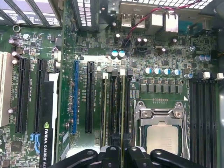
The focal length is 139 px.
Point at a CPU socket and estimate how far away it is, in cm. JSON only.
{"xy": [161, 131], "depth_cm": 18.1}
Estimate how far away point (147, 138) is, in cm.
17.9
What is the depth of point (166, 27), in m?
0.167
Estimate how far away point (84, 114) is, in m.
0.178
